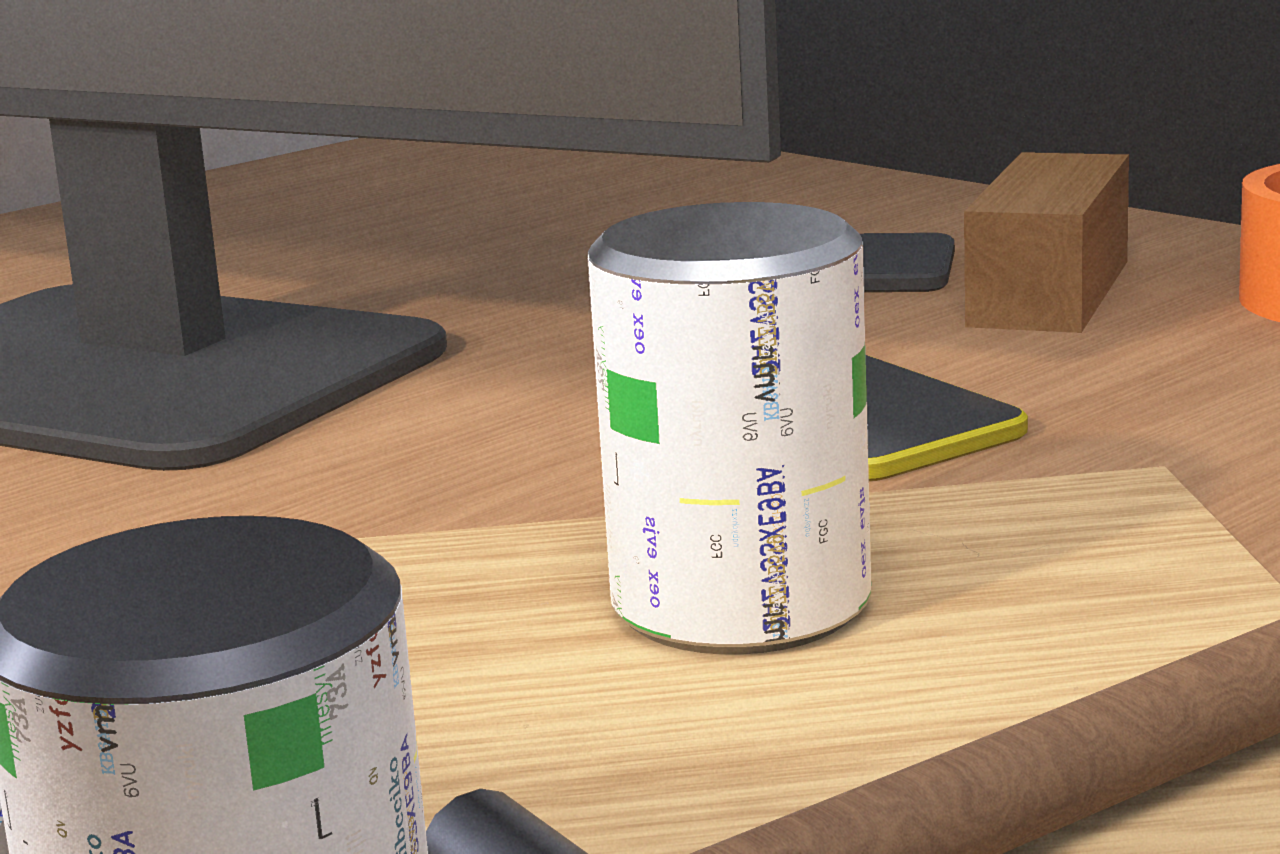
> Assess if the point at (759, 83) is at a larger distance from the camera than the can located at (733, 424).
Yes.
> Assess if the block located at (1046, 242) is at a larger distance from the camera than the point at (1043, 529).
Yes.
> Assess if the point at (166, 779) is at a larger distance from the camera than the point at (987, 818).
No.
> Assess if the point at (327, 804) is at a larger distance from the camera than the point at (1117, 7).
No.
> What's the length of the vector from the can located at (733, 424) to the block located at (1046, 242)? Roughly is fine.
13 inches.
